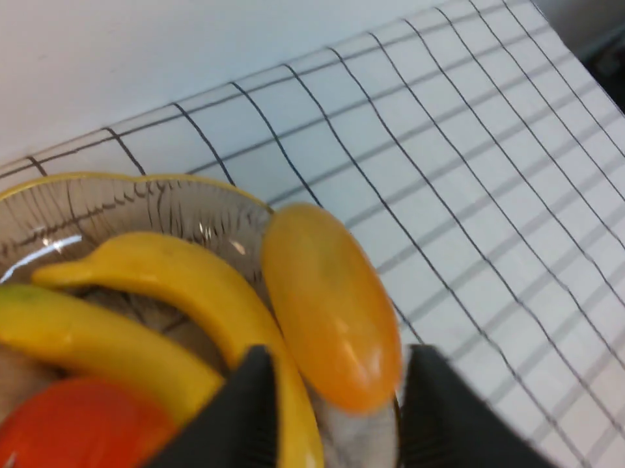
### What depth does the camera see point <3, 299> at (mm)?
280 millimetres.

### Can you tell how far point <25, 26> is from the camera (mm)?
About 239 millimetres from the camera.

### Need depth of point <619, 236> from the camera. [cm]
I'd estimate 52.1 centimetres.

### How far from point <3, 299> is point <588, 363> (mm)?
About 395 millimetres, straight-line.

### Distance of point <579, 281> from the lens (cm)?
Approximately 47.6 centimetres.

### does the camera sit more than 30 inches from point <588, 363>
no

